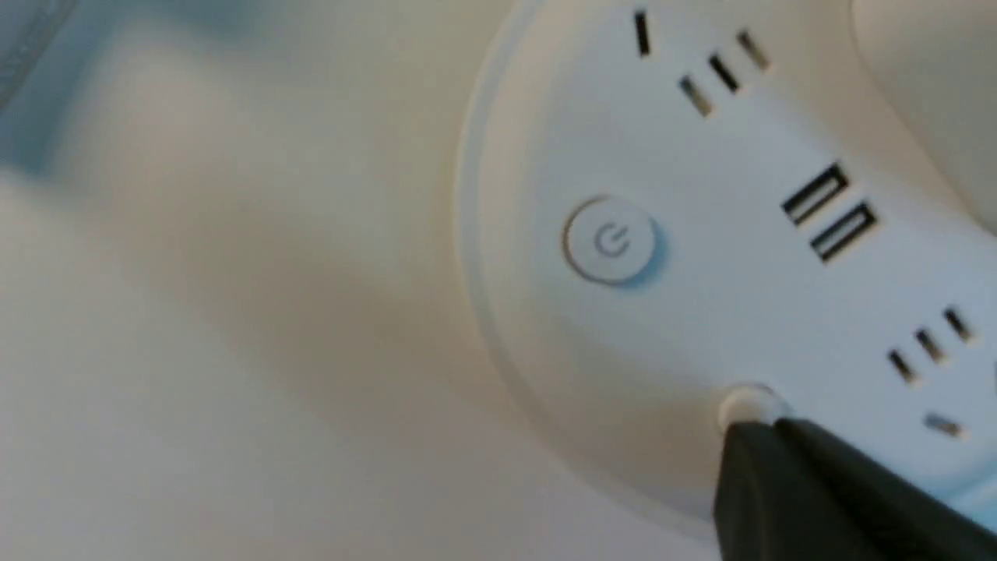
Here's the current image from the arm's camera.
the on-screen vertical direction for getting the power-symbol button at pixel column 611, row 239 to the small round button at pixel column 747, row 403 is down
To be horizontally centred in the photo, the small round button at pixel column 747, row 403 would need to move left.
